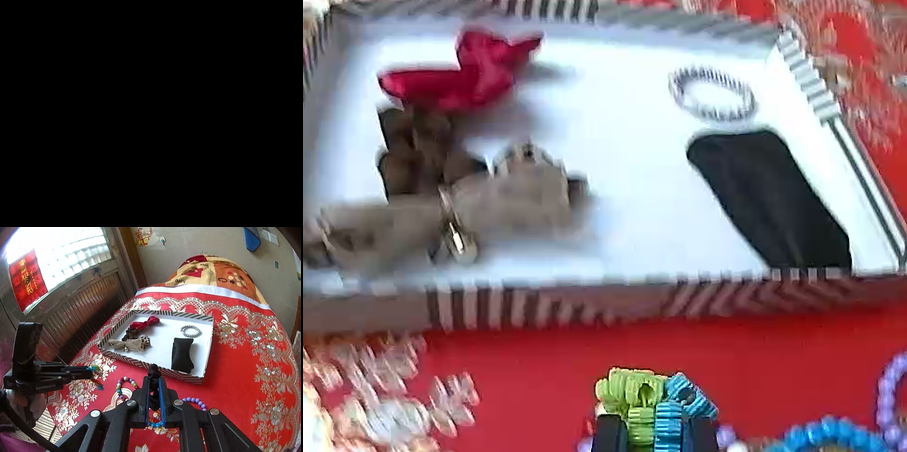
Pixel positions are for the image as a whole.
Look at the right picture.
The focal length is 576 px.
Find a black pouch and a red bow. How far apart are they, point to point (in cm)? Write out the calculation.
Black pouch: at (774, 199), depth ≈ 29.7 cm
Red bow: at (460, 77), depth ≈ 28.5 cm
Offset across the image ≈ 18.2 cm
Depth offset = 29.7 - 28.5 = 1.2 cm
Total distance = √(offset across the image² + depth offset²) = √(18.2² + 1.2²) = 18.2 cm
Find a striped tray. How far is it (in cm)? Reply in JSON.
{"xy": [565, 303], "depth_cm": 23.7}
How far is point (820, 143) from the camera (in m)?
0.361
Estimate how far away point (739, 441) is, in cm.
24.4
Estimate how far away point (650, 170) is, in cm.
32.0
